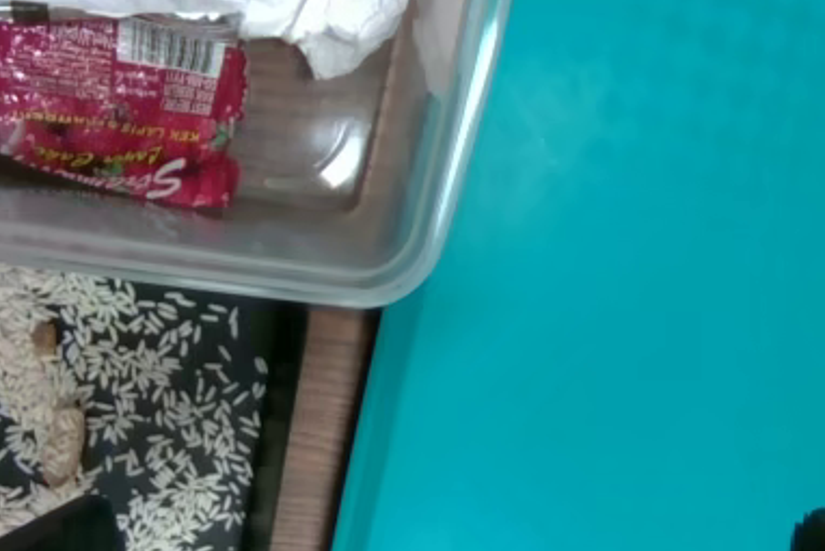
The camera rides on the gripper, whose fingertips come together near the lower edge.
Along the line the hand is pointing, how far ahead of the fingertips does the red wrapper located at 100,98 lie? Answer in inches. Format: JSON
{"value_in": 6.3}

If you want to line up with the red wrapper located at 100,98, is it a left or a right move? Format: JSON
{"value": "left"}

